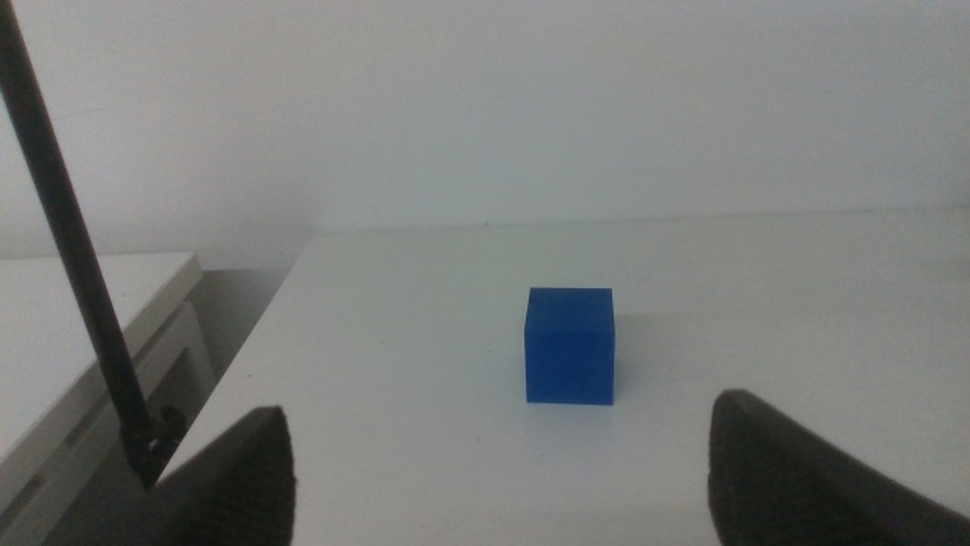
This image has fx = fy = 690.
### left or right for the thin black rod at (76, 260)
left

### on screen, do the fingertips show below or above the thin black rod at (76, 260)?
below

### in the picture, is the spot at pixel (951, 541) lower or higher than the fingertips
lower

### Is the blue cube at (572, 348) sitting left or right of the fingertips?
right

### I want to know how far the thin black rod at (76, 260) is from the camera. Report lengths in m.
0.41

